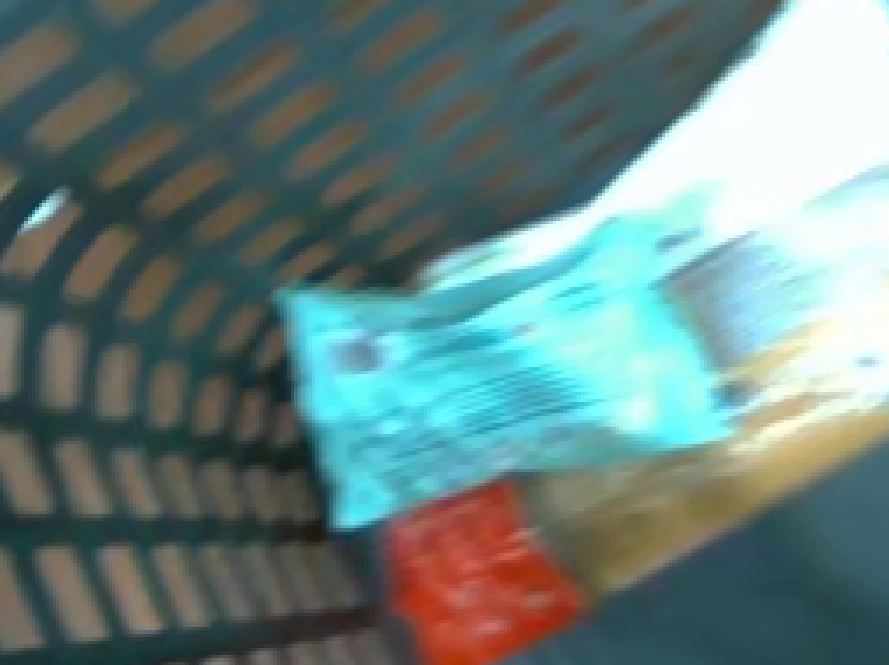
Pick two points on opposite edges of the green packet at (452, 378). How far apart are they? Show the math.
Real size ~ 13.1 cm
Opposite edges: (304, 413), (685, 323)
Size in pixels = sqrt((685 - 304)**2 + (413 - 323)**2) = 391 px
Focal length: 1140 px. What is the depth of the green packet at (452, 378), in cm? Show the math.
Depth = focal length * real size / size in pixels = 1140 * 13.1 / 391 = 38.2 cm
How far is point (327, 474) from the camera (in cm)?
43.1
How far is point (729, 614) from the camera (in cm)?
39.9
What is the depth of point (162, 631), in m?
0.30
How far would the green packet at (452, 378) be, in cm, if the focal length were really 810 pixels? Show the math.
Depth = focal length * real size / size in pixels = 810 * 13.1 / 391 = 27.1 cm
